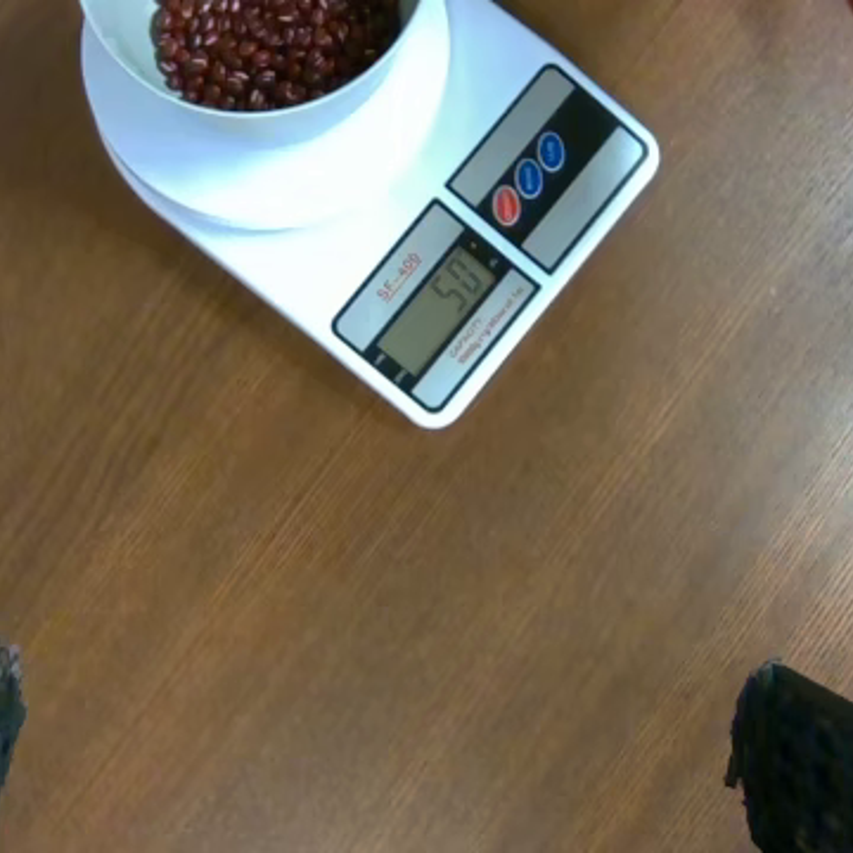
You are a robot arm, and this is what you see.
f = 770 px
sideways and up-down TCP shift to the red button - Right: 2 inches and up: 1 inch.
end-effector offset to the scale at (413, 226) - Right: 0 inches, up: 0 inches and forward: 9 inches.
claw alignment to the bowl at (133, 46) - Left: 4 inches and up: 3 inches.
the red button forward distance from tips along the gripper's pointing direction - 10 inches.
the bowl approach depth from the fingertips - 9 inches.
